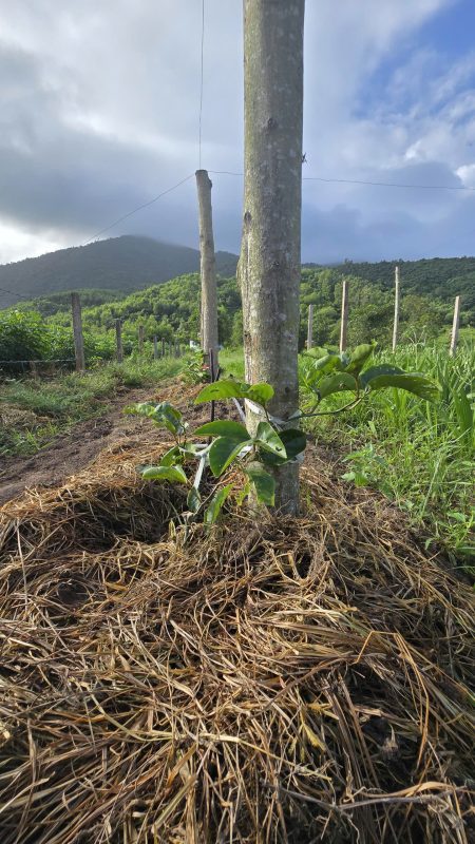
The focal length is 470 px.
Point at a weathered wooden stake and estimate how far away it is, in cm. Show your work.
Location: (207, 265)
Edge pixels: (203, 170), (215, 362)
Size in the image = √((215 − 203)² + (362 − 170)²) = 192 px
Physical size ≈ 197.1 cm
Distance = focal length × physical size / size in the image = 470 × 197.1 / 192 = 482.5 cm
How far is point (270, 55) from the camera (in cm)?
184.8
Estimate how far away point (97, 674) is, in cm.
166.2
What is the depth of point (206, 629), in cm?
173.0
